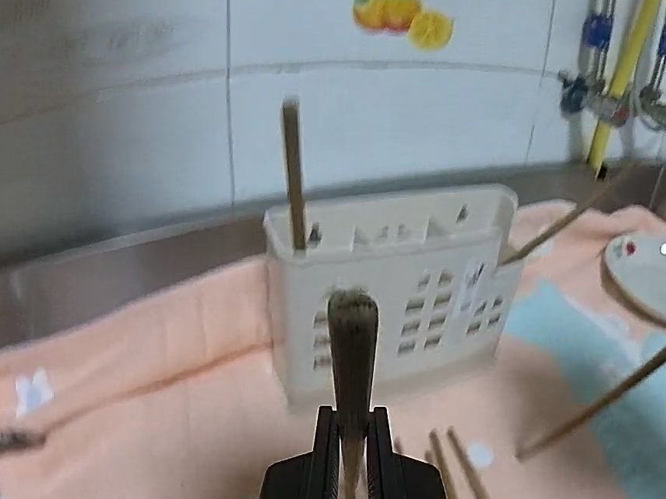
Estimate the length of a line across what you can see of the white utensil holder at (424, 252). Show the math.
Physical size: about 14.7 cm
Opposite edges: (388, 196), (406, 389)
Size in pixels = sqrt((406 - 388)^2 + (389 - 196)^2) = 194 px
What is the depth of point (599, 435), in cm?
34.6
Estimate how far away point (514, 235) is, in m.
0.509
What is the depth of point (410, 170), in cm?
44.3
